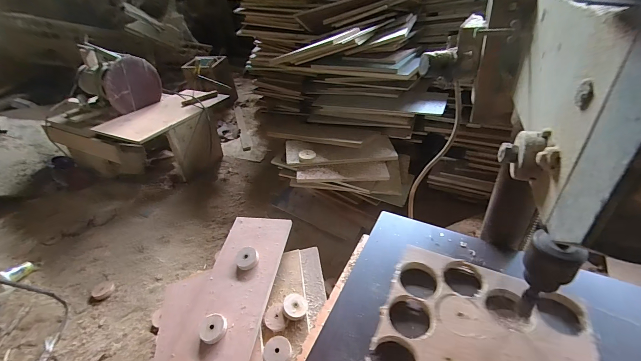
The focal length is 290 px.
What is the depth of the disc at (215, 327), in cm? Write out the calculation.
Opposite edges: (212, 313), (212, 344)
Real size ~ 7.4 cm
Size in pixels = 344 - 313 = 31 px
Depth = focal length * real size / size in pixels = 290 * 7.4 / 31 = 69.2 cm
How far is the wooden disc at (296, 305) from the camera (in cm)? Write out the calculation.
Opposite edges: (294, 293), (294, 321)
Real size ~ 7.0 cm
Size in pixels = 321 - 293 = 28 px
Depth = focal length * real size / size in pixels = 290 * 7.0 / 28 = 72.5 cm
